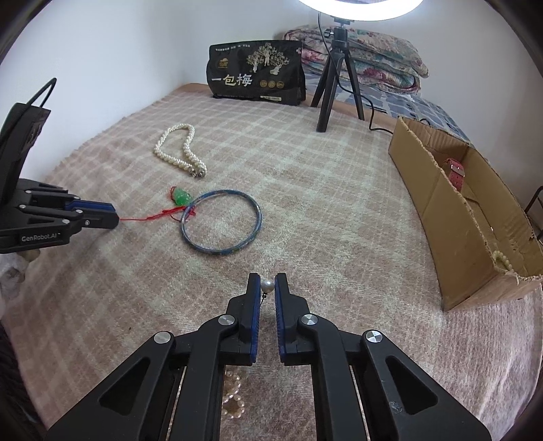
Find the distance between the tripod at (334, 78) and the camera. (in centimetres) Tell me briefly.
It's about 26.8 cm away.
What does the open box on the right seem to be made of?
cardboard
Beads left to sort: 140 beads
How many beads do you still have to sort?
140 beads
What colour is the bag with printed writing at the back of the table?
black
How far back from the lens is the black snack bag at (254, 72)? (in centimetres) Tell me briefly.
36.6 cm, roughly.
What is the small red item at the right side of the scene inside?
the open box
